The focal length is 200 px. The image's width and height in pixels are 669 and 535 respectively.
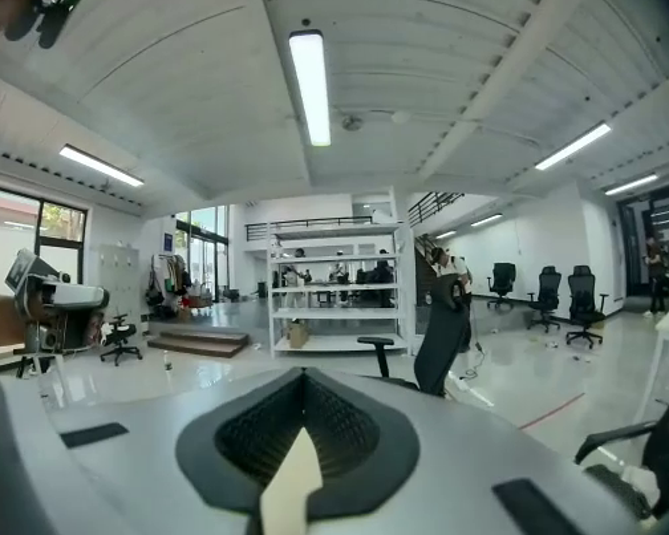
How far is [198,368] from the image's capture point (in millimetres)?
2123

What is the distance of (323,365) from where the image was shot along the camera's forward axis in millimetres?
2555

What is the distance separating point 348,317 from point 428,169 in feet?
8.64

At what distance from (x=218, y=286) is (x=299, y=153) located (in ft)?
17.73

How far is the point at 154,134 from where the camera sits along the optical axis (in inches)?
59.35

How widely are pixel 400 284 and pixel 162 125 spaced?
378.5cm

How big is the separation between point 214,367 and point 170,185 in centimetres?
314.1

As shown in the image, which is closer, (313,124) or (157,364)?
(313,124)

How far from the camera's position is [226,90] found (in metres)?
1.31

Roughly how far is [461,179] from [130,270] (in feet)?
21.30

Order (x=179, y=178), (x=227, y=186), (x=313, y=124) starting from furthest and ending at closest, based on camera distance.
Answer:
(x=227, y=186), (x=179, y=178), (x=313, y=124)

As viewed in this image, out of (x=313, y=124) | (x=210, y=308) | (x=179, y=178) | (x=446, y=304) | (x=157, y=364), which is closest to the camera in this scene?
(x=446, y=304)

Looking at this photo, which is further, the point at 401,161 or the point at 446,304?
the point at 401,161

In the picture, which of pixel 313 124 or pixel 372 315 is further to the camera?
pixel 372 315

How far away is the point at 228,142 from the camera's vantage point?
2039mm

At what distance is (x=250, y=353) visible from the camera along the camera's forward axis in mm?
2812

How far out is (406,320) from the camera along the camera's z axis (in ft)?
10.04

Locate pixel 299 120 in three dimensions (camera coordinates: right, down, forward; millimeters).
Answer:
(-313, -1490, 1737)

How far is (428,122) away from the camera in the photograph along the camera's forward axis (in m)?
2.03

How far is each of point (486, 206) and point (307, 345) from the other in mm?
4842

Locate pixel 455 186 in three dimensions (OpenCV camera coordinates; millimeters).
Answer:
(2304, -1502, 3415)

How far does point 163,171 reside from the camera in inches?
79.86

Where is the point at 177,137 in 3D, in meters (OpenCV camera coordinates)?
(-1.796, -1.572, 1.684)
